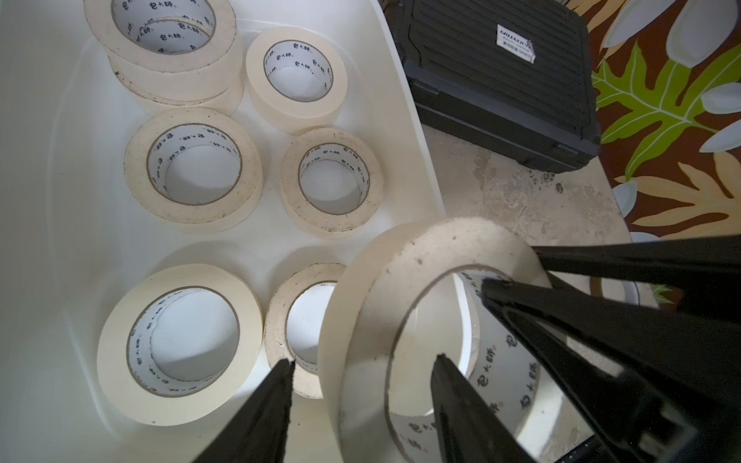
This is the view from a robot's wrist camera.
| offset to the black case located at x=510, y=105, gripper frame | 19.2 cm to the right, 6.8 cm up, 31.7 cm forward. |
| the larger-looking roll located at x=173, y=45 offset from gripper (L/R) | 22.1 cm to the left. |
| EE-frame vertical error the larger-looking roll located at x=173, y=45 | 12.8 cm up. |
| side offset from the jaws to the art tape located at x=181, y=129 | 18.4 cm to the left. |
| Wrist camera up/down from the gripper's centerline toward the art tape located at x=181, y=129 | Up. |
